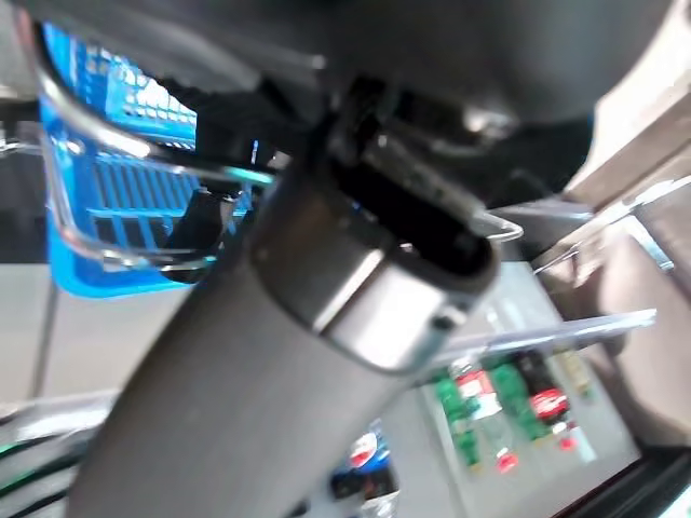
> What's the distance from my viewpoint to the point at 439,457? (in millimeters)
815
> Does the point at 623,239 lie farther from the camera than the point at 639,174? Return a boolean.
True
> Let me know the depth of the point at 419,433. (in millimeters)
824
> distance from camera to the point at 675,296? (in millimeters)
1120
> Straight-line distance, the point at 419,433 to the point at 439,457? (in millimeters)
74
> Work out which of the point at 465,491 and the point at 600,364 is closer to the camera.
point at 465,491
> The point at 600,364 is how far from the point at 675,296? (in millimeters)
364
